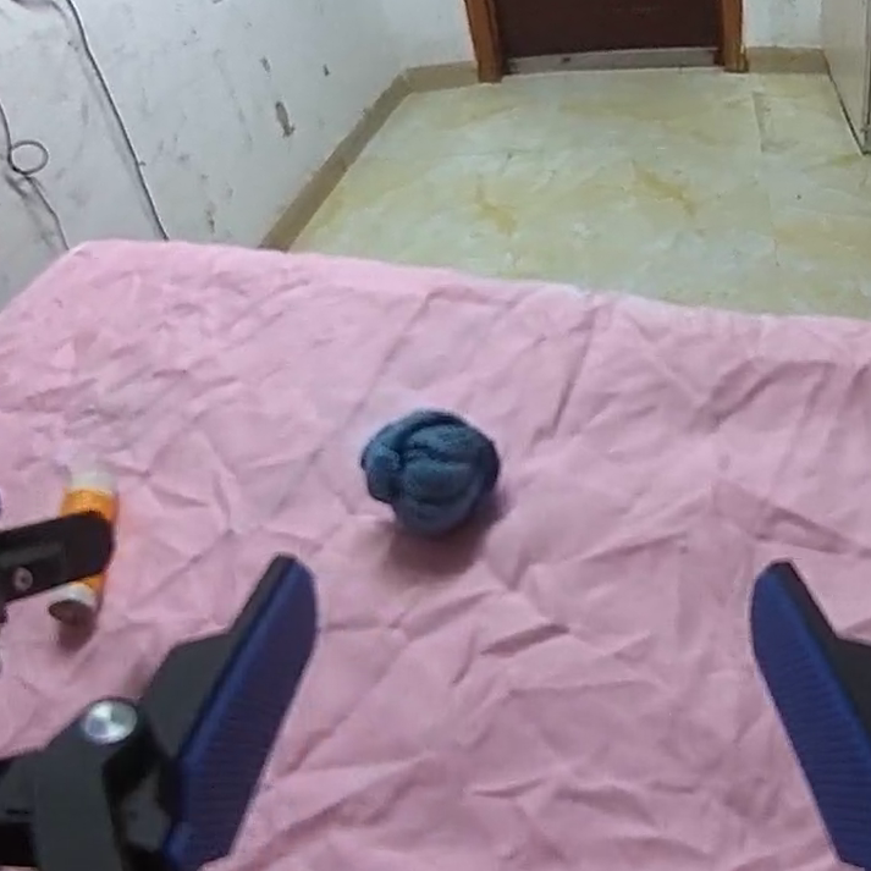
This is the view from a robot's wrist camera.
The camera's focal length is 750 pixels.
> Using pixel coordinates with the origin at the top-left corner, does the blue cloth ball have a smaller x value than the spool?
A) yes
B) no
B
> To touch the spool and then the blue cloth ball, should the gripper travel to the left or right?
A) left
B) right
B
